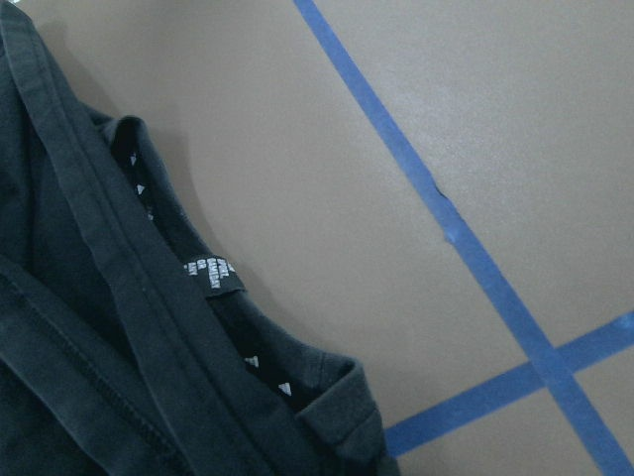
(1) Can you tell how far the collar label near column 210, row 273 is from the camera? A rough figure will do.
Solution: About 201 mm from the camera.
(2) Looking at this photo, would you say the spot at pixel column 271, row 230 is nearer to the camera than the spot at pixel column 389, row 376?
Solution: No
(3) Could you estimate how far the spot at pixel column 608, row 134 is from the camera? A rough figure will do.
Solution: The spot at pixel column 608, row 134 sits about 194 mm away.
(4) I want to know how far the spot at pixel column 437, row 393 is from the camera. A rough figure will do.
Solution: Looks like 169 mm.
(5) what depth is the spot at pixel column 540, row 320 at
A rough figure will do.
Solution: Looks like 170 mm.
(6) I want to know how far the collar label near column 210, row 273 is from the spot at pixel column 519, row 392. A rough figure will do.
Solution: That's roughly 131 mm.
(7) Tell which is farther away: the spot at pixel column 519, row 392 or the spot at pixel column 239, row 119.
Solution: The spot at pixel column 239, row 119.
